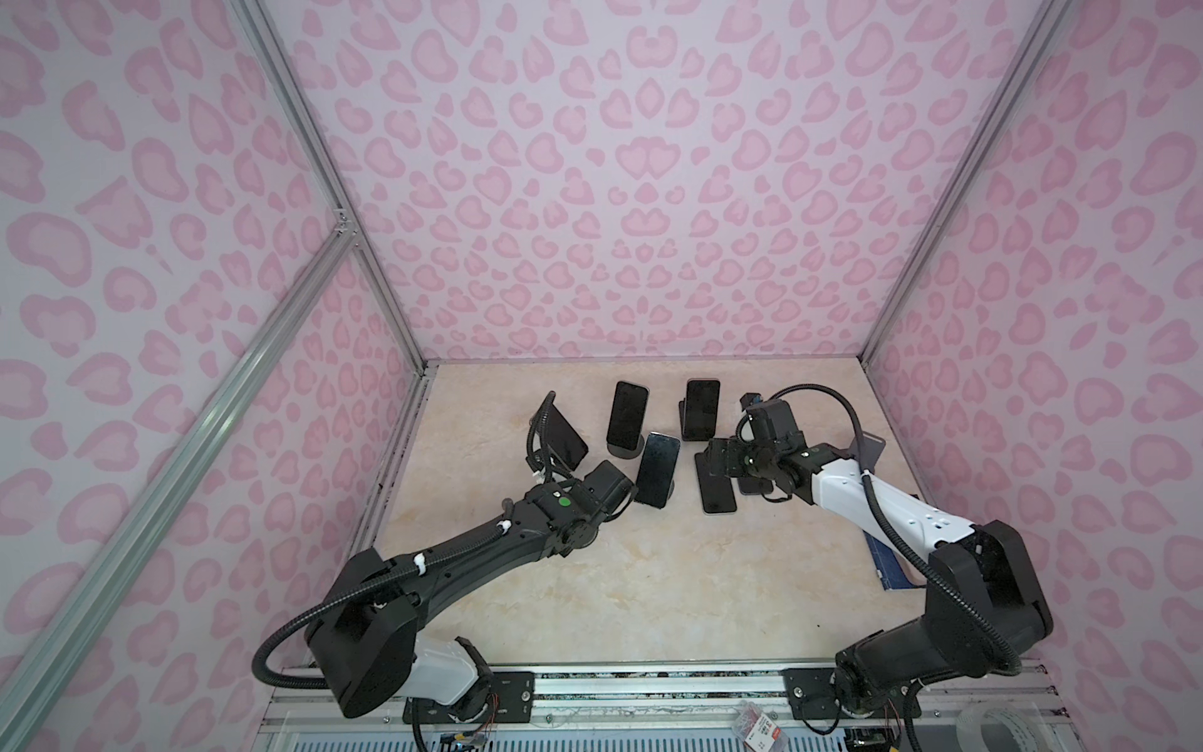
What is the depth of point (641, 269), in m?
1.062
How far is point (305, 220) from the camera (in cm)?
82.7
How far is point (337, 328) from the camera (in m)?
0.934
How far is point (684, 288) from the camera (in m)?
1.102
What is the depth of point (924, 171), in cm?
90.4
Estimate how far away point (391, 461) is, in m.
1.076
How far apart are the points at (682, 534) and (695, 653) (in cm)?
21.0
